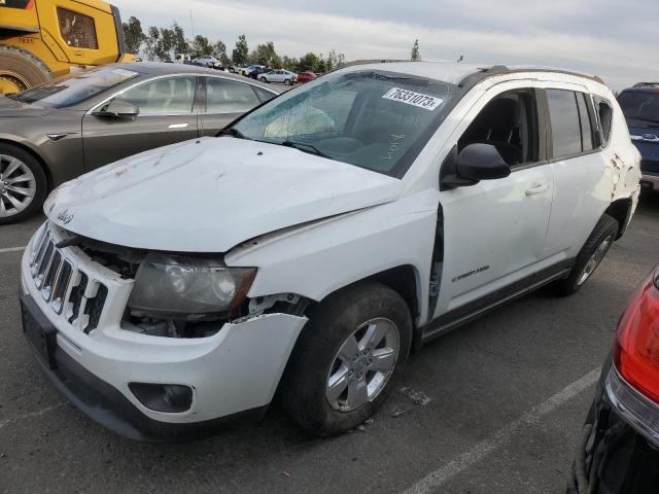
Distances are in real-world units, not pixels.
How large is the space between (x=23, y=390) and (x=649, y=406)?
2715 millimetres

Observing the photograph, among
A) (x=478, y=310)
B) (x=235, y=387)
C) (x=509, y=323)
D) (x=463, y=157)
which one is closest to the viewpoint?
(x=235, y=387)

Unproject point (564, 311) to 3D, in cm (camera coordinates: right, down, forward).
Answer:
(186, 51, 434)

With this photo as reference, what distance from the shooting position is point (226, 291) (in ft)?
6.63

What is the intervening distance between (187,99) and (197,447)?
14.6ft

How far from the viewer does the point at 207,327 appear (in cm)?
206

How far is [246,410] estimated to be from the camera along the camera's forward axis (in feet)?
7.11

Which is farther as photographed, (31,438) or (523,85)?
(523,85)

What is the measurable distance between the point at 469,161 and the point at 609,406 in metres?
1.38

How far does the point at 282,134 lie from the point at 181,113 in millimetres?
3172

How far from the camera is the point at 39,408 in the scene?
8.61 feet

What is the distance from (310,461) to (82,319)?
114 cm

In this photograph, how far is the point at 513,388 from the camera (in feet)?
10.4

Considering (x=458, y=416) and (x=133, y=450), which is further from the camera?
(x=458, y=416)

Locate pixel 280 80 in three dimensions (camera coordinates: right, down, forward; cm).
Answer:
(-463, -1575, 5197)

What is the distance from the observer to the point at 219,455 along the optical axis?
7.98 feet

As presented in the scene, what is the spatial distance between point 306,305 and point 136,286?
65 centimetres

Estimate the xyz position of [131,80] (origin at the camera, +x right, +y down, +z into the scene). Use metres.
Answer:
(-2.04, -1.72, 5.66)

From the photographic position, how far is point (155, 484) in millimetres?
2236

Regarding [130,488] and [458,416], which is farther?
[458,416]

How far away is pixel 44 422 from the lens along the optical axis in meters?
2.53

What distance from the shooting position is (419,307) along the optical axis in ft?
9.07

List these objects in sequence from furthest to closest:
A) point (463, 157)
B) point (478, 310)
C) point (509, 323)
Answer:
point (509, 323) → point (478, 310) → point (463, 157)
